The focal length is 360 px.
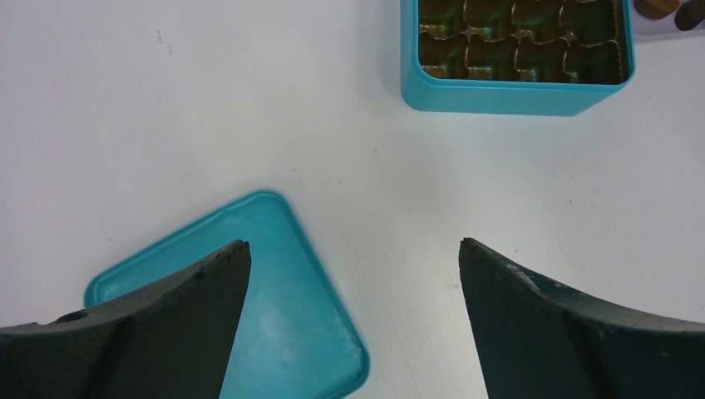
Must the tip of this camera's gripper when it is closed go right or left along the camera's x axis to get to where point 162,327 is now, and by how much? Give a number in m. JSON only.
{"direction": "left", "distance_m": 0.043}

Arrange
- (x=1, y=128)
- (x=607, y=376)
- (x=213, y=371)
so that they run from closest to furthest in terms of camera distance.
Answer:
(x=607, y=376) → (x=213, y=371) → (x=1, y=128)

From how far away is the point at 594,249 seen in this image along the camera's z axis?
1.068 ft

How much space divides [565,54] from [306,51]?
0.234 m

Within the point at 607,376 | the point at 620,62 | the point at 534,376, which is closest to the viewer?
the point at 607,376

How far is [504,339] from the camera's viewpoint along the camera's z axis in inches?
4.02

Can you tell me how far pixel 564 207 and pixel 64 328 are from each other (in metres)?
0.361

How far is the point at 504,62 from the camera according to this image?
322mm

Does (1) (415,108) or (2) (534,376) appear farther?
(1) (415,108)

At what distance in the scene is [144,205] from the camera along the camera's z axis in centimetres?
31.3

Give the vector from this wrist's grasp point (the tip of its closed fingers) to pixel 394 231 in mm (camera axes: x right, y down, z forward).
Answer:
(34, 9, 171)

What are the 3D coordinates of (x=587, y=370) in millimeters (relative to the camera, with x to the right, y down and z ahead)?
(42, 31, 66)

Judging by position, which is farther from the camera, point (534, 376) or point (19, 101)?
point (19, 101)

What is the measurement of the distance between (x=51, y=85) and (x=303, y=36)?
0.234 metres

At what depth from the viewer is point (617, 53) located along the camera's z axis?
0.973 ft

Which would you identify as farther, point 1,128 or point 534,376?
point 1,128

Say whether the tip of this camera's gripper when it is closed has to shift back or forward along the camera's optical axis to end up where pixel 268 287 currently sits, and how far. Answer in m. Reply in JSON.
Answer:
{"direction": "forward", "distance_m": 0.158}

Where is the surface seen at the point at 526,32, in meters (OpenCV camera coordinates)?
(0.153, -0.153, 0.324)

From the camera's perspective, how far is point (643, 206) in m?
0.333

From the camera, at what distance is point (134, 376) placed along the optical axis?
7.1cm

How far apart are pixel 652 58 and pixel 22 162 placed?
599 mm

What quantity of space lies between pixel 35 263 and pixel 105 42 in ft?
0.680

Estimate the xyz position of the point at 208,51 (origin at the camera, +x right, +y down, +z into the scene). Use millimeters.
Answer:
(-141, -140, 335)

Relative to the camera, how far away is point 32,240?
0.305 m

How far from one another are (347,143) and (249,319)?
176mm

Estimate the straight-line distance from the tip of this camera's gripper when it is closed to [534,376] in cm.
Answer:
8.1

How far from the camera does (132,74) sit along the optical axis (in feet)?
1.079
